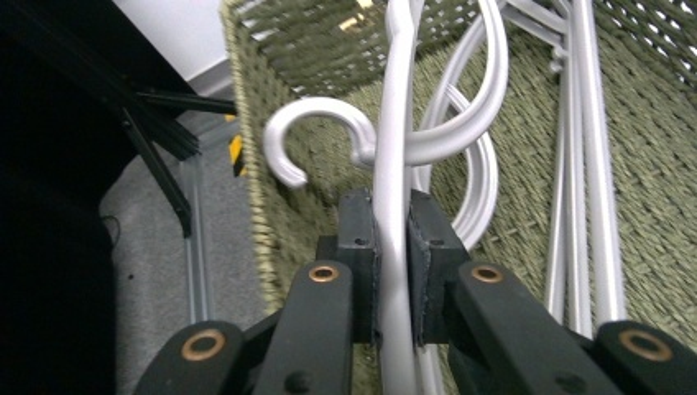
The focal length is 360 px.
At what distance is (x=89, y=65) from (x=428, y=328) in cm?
112.6

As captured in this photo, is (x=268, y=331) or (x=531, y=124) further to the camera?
(x=531, y=124)

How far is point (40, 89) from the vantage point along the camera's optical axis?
3.005 feet

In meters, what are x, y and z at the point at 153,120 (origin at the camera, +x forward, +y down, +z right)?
(1.109, -0.238, -0.611)

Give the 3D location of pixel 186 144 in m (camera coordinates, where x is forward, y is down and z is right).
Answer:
(1.241, -0.186, -0.568)

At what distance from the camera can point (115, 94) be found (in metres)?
0.991

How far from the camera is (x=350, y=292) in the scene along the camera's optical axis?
0.223ft

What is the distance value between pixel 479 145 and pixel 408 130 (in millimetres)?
99

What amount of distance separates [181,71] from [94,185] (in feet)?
1.660

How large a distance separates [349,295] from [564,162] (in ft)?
0.714

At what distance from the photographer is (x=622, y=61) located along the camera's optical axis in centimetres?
25.0

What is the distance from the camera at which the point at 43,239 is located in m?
0.980

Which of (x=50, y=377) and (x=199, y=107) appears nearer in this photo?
(x=50, y=377)

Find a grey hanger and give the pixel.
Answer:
[395, 148]

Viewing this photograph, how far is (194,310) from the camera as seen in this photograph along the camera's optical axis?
1.012 m

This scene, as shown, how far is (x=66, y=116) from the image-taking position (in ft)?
3.295

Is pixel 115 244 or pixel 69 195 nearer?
pixel 69 195

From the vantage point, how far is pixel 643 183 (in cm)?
21.2
